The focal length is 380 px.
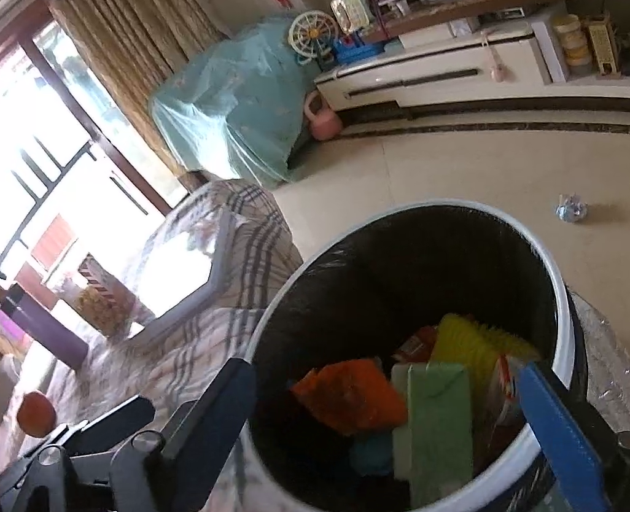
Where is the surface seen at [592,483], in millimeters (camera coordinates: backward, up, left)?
(-52, -48, -55)

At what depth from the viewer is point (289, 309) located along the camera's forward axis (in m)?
0.27

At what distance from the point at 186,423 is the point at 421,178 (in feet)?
4.02

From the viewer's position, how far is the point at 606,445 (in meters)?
0.06

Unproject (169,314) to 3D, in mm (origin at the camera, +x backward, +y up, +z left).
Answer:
(-401, -63, 165)

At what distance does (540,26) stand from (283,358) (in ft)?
3.73

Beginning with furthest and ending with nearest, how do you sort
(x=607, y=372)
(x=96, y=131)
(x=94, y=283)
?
1. (x=96, y=131)
2. (x=94, y=283)
3. (x=607, y=372)

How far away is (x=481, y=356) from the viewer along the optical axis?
0.710ft

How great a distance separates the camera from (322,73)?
1748mm

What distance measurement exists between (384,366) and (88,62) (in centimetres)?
267.4

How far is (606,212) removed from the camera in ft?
2.19

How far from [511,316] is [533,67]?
1.08 metres

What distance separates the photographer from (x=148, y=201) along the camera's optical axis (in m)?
2.59

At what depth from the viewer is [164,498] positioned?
0.200 ft

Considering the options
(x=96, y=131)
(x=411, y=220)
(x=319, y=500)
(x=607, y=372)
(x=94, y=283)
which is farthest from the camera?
(x=96, y=131)

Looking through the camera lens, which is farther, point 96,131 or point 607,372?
point 96,131

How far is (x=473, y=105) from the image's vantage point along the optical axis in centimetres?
123.4

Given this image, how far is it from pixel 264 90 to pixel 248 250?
1540 mm

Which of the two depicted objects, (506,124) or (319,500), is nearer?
(319,500)

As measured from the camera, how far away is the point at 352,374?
0.787 feet

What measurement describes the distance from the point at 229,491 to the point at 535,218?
0.87 meters

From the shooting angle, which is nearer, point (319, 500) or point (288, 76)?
point (319, 500)

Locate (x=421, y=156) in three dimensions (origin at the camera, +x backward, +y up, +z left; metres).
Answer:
(-1.299, 0.362, -0.378)
